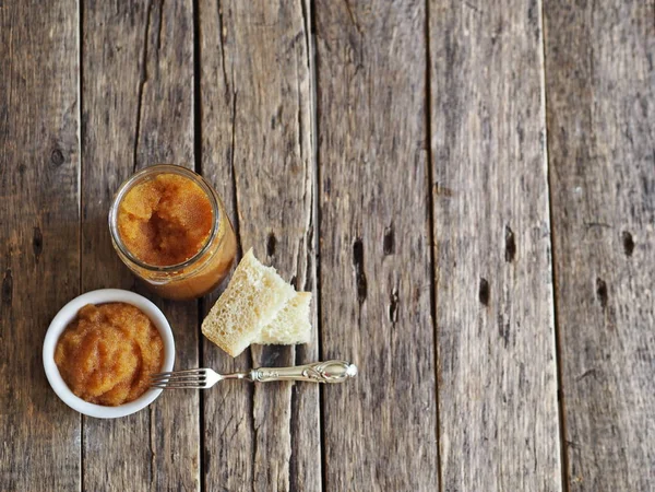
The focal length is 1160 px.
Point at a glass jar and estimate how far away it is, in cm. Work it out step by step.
Location: (194, 266)
Edges: (134, 174), (211, 290)
Apparent size = √((211 - 134)² + (290 - 174)²) = 139 px
Actual size ≈ 10.1 cm
Depth = focal length · actual size / apparent size = 1160 · 10.1 / 139 = 84.3 cm
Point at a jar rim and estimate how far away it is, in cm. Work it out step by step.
Location: (155, 173)
Edges: (114, 243), (213, 187)
Apparent size = √((213 - 114)² + (243 - 187)²) = 114 px
Actual size ≈ 8.3 cm
Depth = focal length · actual size / apparent size = 1160 · 8.3 / 114 = 84.5 cm
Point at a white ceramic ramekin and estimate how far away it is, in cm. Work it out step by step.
Location: (70, 316)
Edges: (69, 406), (140, 295)
Apparent size = √((140 - 69)² + (406 - 295)²) = 132 px
Actual size ≈ 9.8 cm
Depth = focal length · actual size / apparent size = 1160 · 9.8 / 132 = 86.1 cm
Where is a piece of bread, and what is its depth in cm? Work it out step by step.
Location: (246, 305)
Edges: (218, 346), (273, 268)
Apparent size = √((273 - 218)² + (346 - 268)²) = 95 px
Actual size ≈ 7.1 cm
Depth = focal length · actual size / apparent size = 1160 · 7.1 / 95 = 86.7 cm
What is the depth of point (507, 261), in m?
0.928
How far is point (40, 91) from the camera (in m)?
0.924
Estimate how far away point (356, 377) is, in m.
0.913
